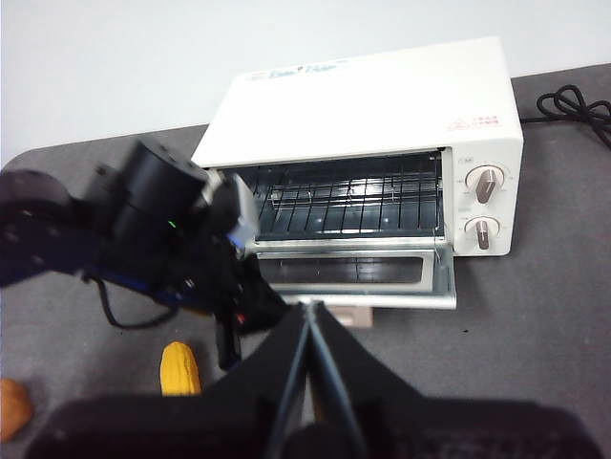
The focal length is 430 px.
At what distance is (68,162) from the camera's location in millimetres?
985

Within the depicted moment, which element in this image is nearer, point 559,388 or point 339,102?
point 559,388

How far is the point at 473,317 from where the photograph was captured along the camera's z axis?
20.08 inches

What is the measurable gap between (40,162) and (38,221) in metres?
0.881

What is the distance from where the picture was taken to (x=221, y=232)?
361 millimetres

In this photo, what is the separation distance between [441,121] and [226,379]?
0.412 metres

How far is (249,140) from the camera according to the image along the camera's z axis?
0.506 meters

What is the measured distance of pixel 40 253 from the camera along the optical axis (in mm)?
293

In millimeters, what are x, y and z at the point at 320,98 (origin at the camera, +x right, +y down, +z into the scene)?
(9, -161, 533)

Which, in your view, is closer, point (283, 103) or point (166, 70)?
point (283, 103)

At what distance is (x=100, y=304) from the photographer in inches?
25.98

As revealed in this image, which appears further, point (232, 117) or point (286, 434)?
point (232, 117)

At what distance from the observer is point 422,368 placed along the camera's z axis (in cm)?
48.3

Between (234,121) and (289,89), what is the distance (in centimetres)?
8.7

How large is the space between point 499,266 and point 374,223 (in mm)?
169

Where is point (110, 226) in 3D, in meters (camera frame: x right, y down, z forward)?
(-0.151, -0.001, 0.321)

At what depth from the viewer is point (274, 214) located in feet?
2.117

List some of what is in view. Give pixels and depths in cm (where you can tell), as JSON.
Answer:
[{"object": "potato", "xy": [12, 406], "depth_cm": 51.9}, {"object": "black cable", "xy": [572, 101]}, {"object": "oven", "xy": [362, 95], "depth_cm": 51.5}]
